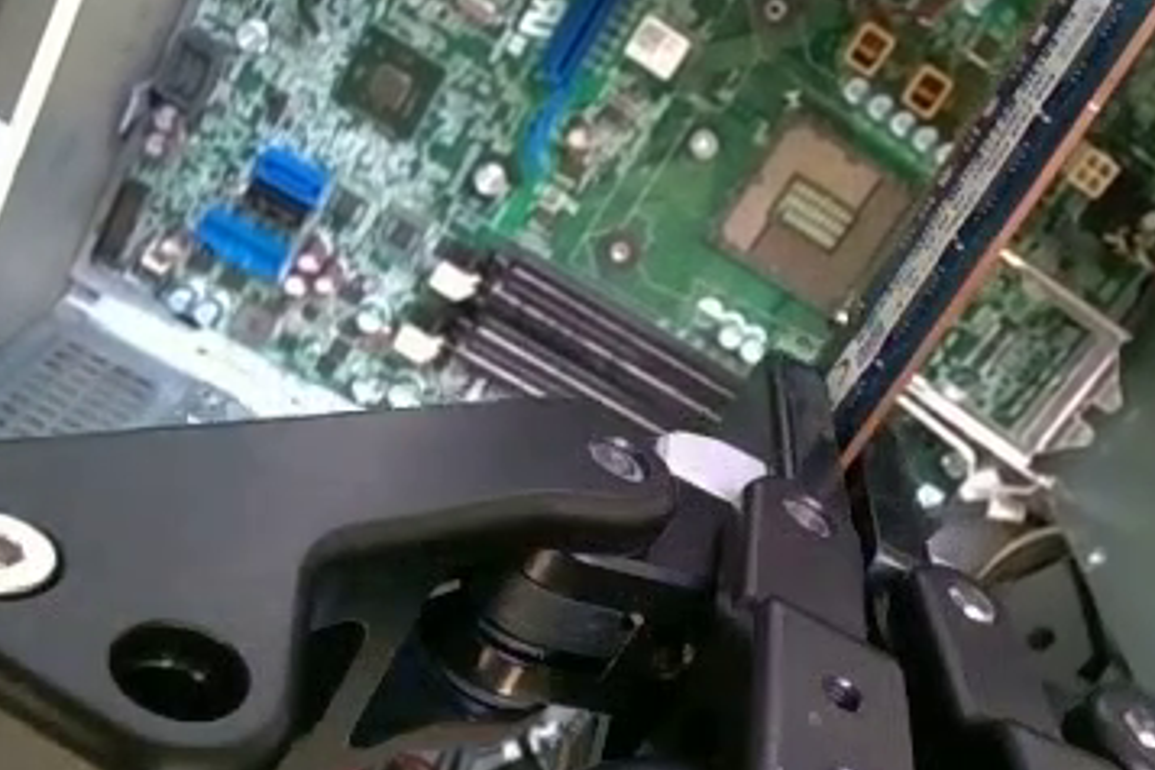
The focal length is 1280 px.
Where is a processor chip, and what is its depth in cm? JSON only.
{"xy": [816, 211], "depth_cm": 34.7}
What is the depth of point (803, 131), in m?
0.334
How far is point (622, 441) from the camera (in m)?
0.113
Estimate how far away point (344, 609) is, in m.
0.087
